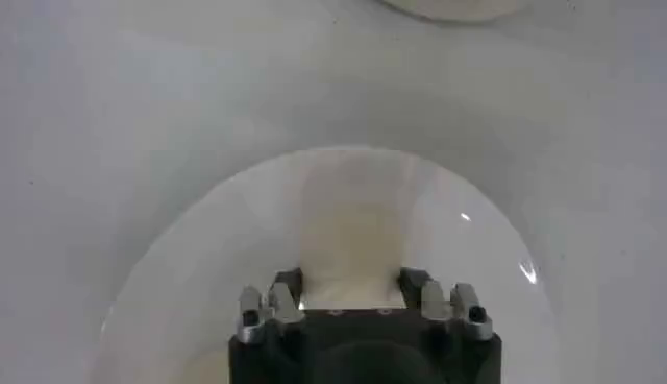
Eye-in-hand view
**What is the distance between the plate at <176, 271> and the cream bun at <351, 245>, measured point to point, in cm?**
10.5 centimeters

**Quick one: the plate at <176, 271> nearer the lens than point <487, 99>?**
Yes

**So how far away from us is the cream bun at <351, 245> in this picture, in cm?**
21.1 centimeters

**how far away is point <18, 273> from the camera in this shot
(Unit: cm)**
18.9 centimeters

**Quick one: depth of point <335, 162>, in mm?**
212 millimeters

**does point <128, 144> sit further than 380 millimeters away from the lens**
No

